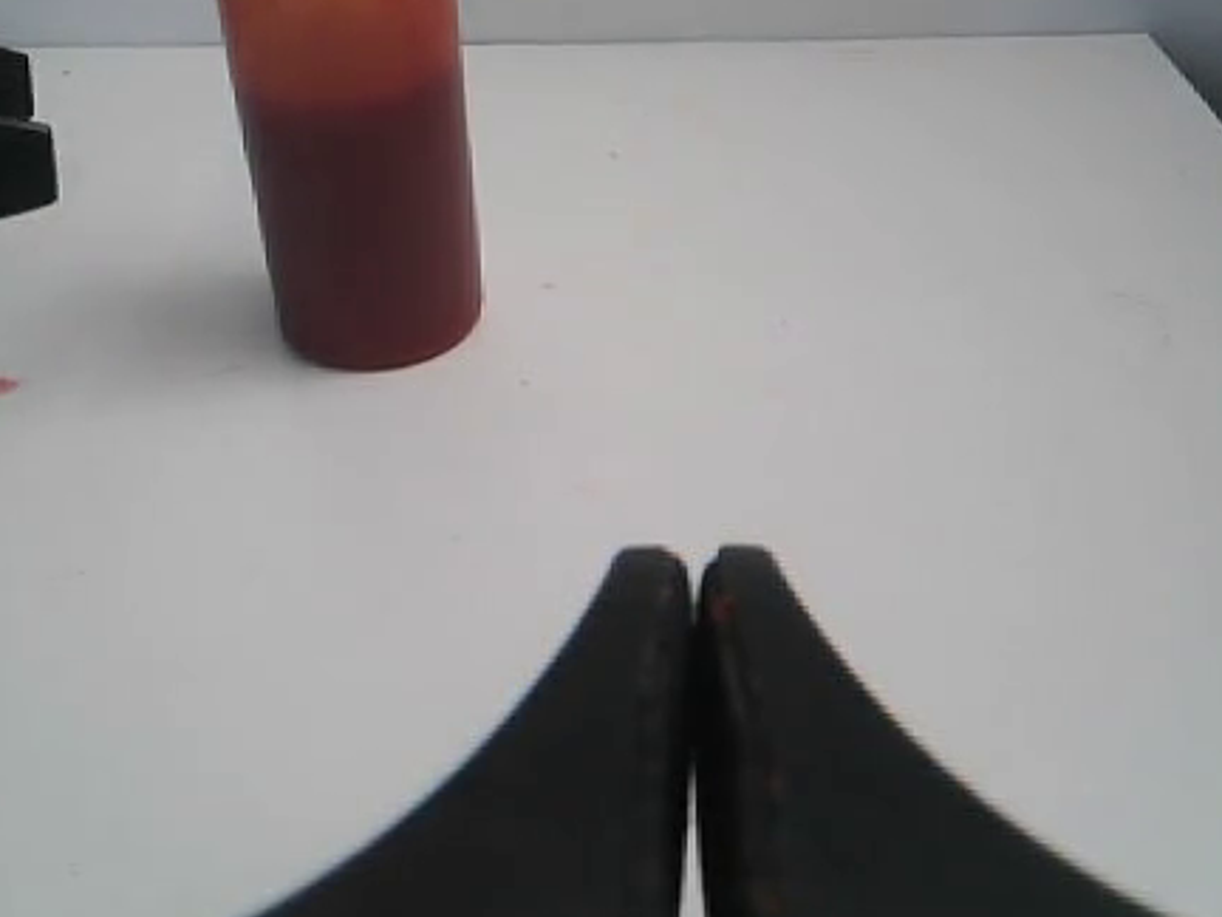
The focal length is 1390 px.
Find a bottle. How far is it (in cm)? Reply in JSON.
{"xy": [349, 134], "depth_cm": 44.3}
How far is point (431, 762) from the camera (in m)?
0.330
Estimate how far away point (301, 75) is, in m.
0.432
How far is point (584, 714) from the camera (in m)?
0.087
